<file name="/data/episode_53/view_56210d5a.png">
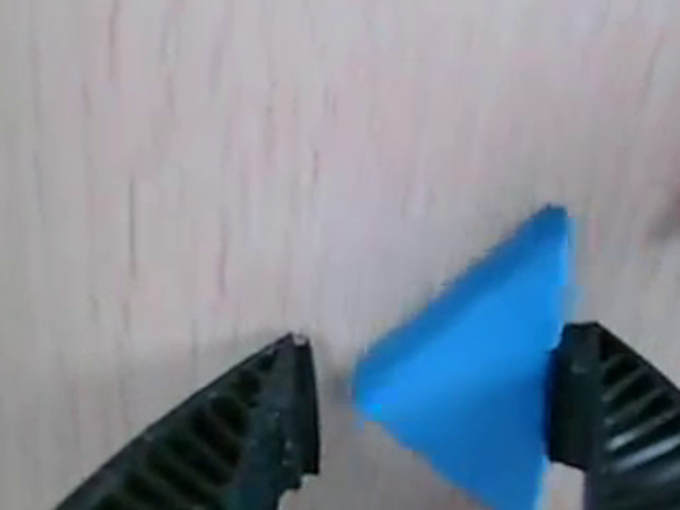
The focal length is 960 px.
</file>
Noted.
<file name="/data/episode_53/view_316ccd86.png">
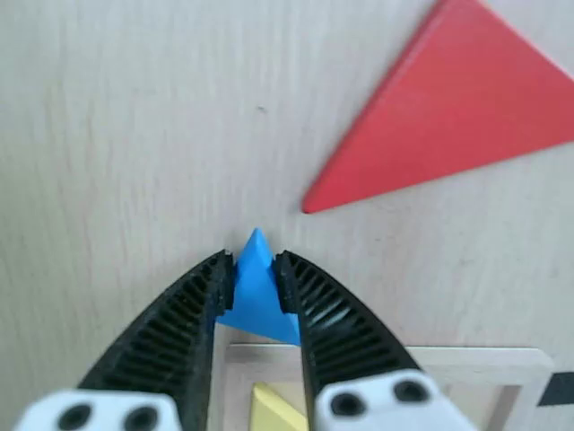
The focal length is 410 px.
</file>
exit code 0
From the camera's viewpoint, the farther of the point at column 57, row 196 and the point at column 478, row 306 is the point at column 478, row 306.
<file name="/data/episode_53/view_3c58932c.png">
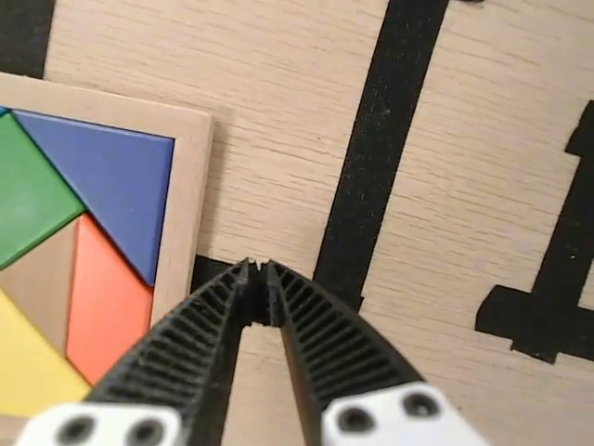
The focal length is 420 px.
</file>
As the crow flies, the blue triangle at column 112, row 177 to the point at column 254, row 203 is 4.6cm.
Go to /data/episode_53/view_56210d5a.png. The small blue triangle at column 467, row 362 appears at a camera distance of 11.6cm.
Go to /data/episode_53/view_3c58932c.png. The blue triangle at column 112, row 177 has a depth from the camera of 13.3cm.
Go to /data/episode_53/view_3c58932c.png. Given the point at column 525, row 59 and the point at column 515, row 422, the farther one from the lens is the point at column 515, row 422.
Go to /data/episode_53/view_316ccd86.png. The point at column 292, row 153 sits 12.2cm from the camera.
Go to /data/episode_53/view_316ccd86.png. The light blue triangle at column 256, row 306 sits 12.5cm from the camera.
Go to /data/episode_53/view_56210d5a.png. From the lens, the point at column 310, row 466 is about 12.6cm away.
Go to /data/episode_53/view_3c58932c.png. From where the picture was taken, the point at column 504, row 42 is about 13.8cm away.
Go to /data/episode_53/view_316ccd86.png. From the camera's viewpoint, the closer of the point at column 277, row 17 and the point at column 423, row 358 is the point at column 277, row 17.
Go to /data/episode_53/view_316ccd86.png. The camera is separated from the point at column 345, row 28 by 11.0cm.
